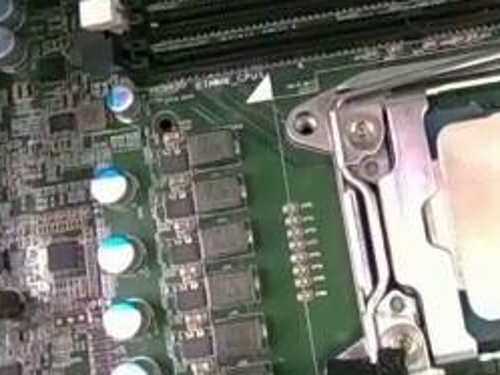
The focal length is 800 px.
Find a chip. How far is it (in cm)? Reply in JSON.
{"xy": [221, 193], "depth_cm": 17.4}
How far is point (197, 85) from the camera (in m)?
0.188
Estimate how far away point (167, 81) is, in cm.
18.7
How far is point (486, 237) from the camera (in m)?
0.169
